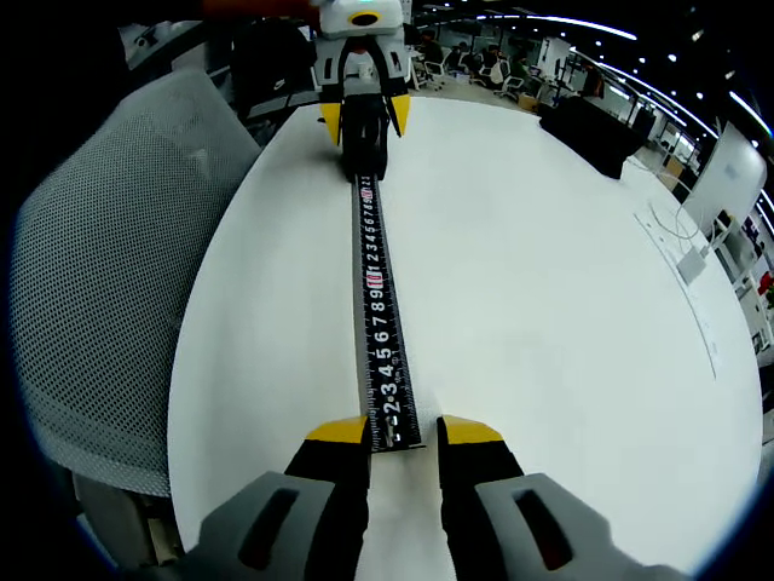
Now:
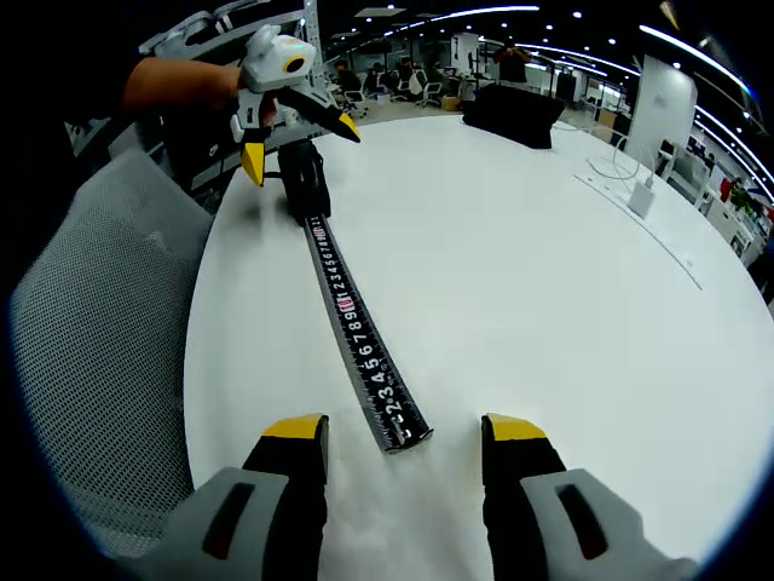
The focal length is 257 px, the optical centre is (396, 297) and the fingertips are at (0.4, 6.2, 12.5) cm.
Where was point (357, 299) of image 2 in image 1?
[388, 278]
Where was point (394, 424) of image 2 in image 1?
[387, 424]
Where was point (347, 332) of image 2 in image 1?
[368, 311]
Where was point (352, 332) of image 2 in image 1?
[373, 312]
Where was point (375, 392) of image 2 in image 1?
[378, 386]
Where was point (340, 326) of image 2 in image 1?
[362, 302]
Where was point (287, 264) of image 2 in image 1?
[324, 217]
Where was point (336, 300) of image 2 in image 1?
[366, 273]
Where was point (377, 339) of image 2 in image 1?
[397, 328]
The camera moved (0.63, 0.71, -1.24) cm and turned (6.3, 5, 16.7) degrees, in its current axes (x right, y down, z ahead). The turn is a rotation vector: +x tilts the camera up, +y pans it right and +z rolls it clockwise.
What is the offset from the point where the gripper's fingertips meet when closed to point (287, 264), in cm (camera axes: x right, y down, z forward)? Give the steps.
Match in image 1: (324, 217)
Lens distortion: small
With the camera's turn undone = (324, 217) rotated by (-6.3, -5, -16.7) degrees = (285, 272)
Parallax in y = 272 - 264 = 8 px, too small to triangulate
Estimated depth ~ 22.6 cm
Right of the camera ~ -10.3 cm
Down from the camera ~ -3.1 cm
From the fingertips = (right, down, depth) - fingertips = (-10.3, -3.1, 22.6) - (0.4, 6.2, 12.5) = (-10.7, -9.3, 10.1) cm
Is that point where the fingertips would close? no
